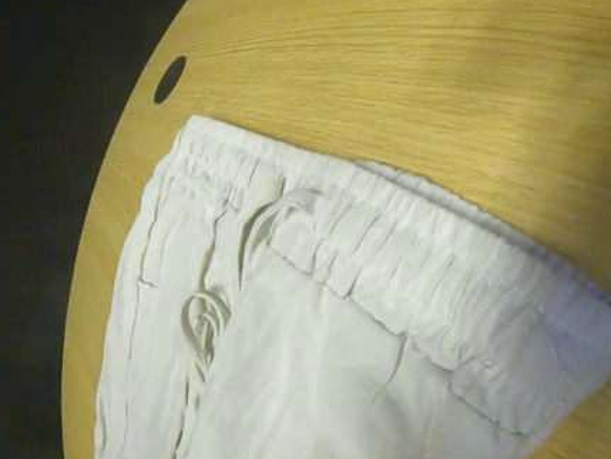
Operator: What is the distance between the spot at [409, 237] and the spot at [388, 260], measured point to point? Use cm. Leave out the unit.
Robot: 1
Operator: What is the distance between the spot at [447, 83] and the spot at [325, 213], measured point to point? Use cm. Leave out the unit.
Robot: 7
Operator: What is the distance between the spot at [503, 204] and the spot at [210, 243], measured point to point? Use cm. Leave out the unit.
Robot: 16
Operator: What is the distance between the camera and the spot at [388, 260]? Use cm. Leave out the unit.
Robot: 15
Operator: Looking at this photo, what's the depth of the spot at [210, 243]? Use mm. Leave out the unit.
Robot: 247
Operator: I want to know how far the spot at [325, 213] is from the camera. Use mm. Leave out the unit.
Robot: 181
